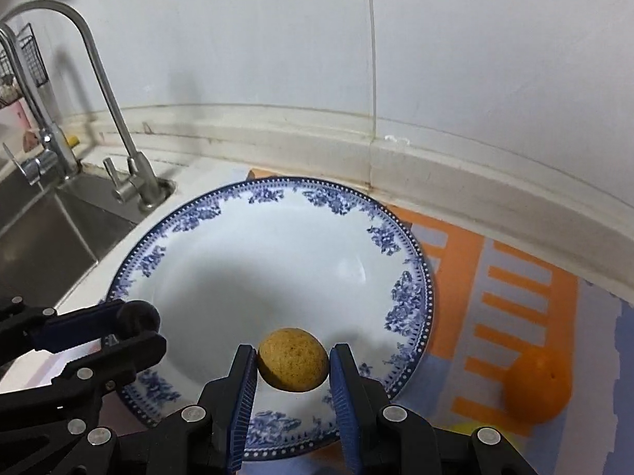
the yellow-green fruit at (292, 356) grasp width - 2.5 cm
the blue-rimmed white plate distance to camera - 22.2 cm
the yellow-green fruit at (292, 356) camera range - 11.0 cm
